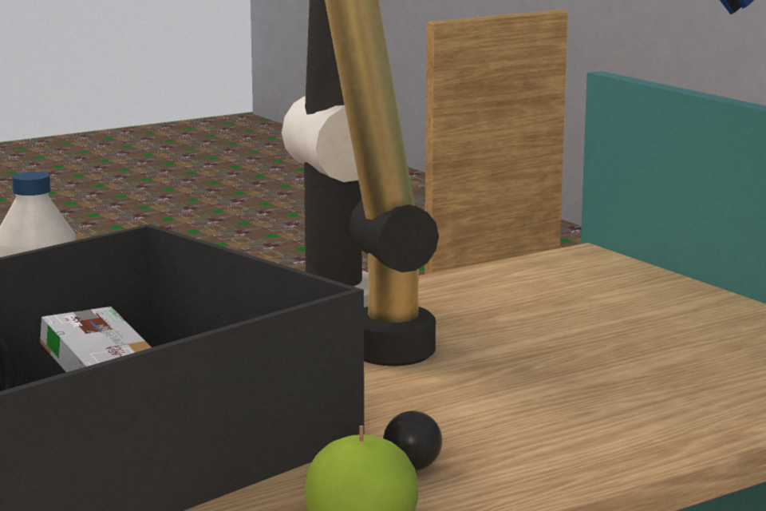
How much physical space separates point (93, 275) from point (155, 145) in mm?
4601

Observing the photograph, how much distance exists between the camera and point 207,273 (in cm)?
129.5

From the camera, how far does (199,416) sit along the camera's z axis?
1.083 metres

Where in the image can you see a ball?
(416, 437)

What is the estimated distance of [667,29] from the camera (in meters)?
4.342

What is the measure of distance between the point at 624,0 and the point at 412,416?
3.490 metres

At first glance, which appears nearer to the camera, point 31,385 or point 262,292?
point 31,385

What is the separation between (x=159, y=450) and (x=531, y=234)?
9.650 feet

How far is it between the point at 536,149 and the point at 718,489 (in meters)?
2.759

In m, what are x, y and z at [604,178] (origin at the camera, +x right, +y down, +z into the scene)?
(0.235, -0.082, 1.700)

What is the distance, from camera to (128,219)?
15.884ft

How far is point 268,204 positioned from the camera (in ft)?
16.505

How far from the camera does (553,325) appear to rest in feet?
4.822

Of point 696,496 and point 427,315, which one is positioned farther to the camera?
point 427,315

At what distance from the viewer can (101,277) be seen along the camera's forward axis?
1318 mm

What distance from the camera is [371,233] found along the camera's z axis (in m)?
1.341

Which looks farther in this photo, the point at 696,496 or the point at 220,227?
the point at 220,227

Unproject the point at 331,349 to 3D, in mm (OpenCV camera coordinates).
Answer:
(-37, 68, 1161)
